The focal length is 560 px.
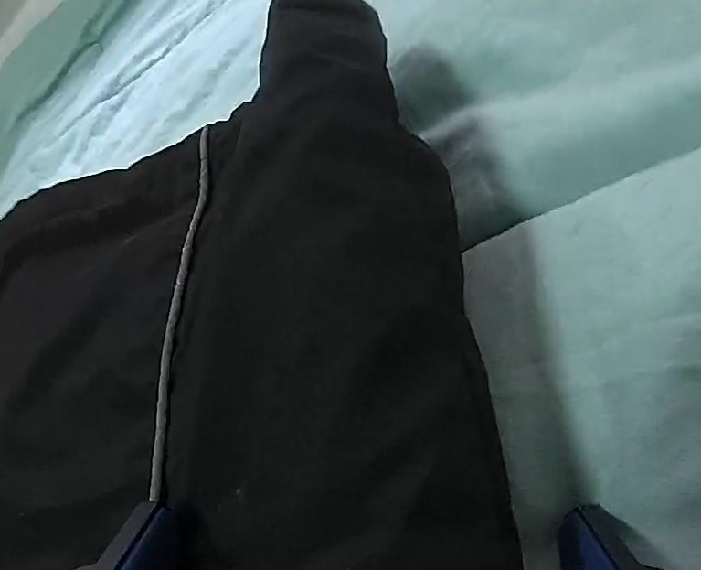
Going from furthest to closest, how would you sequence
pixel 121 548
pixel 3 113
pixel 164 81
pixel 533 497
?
pixel 3 113
pixel 164 81
pixel 533 497
pixel 121 548

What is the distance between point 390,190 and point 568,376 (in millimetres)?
63

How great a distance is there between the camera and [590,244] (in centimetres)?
13.5

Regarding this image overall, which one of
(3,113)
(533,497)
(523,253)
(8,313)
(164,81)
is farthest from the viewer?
(3,113)

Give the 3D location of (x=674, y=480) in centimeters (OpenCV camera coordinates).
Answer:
(6.6, 3.8, 9.6)

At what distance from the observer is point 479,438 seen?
11.1 centimetres

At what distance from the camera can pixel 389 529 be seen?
0.312 ft

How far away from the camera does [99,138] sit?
473mm

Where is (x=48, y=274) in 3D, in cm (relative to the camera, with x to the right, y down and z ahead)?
(-11.4, -0.7, 19.3)

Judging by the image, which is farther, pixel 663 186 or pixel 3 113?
pixel 3 113

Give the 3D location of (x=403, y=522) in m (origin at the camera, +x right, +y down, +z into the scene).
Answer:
(0.009, 0.043, 0.096)

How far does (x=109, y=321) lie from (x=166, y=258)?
26 mm

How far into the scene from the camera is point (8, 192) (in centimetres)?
65.1

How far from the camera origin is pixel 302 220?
0.135 m

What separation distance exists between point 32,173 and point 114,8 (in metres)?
0.257

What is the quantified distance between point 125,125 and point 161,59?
7.4cm

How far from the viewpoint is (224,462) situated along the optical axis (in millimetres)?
112

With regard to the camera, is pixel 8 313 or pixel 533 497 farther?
pixel 8 313

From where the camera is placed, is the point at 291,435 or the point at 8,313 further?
the point at 8,313

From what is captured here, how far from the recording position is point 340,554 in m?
0.093

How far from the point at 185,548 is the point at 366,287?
6.9cm

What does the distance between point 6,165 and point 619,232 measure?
87.2cm

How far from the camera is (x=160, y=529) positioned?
101mm
